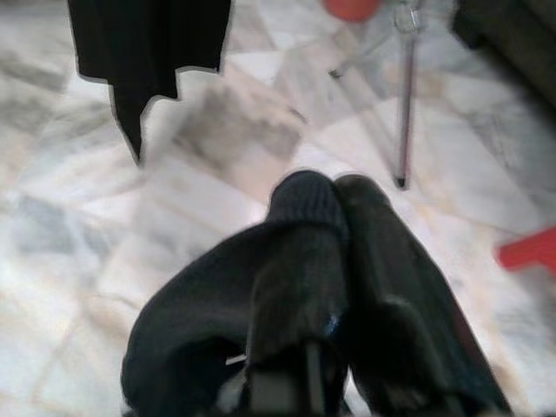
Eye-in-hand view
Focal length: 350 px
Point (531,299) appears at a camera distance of 31.4 inches.
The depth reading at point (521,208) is 33.5 inches.
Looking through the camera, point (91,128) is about 35.2 inches away.
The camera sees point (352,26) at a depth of 45.3 inches.
